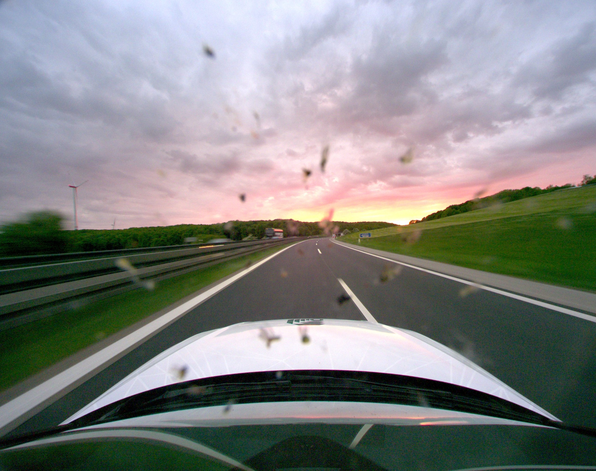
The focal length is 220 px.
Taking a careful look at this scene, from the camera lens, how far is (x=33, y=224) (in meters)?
18.4

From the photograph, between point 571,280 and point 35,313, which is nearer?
point 35,313

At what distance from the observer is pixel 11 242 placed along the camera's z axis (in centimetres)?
1631

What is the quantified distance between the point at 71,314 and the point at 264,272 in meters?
5.87

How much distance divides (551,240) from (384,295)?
24.1 m

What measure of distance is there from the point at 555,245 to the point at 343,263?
58.3ft

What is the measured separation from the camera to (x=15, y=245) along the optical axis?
53.9ft

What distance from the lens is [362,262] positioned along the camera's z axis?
12016mm

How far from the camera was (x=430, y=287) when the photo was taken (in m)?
6.25

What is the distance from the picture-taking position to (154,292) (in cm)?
573

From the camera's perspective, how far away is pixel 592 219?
30599mm

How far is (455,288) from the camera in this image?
608cm

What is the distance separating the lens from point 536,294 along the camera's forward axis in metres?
5.42

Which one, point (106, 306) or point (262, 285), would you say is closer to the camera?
point (106, 306)

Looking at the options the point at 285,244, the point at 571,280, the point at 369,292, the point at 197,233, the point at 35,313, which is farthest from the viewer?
the point at 197,233

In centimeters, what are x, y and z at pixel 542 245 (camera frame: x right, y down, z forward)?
(1904, 89, 1764)

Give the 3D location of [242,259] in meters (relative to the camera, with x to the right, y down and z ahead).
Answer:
(-3.58, 1.49, 13.37)

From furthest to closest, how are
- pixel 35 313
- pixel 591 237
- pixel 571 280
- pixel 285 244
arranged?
1. pixel 285 244
2. pixel 591 237
3. pixel 571 280
4. pixel 35 313

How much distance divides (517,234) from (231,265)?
3145cm

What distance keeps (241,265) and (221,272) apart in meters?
2.10

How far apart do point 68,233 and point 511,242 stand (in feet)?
130

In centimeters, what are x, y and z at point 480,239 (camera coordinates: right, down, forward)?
(2140, 56, 2675)

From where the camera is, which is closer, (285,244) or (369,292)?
(369,292)
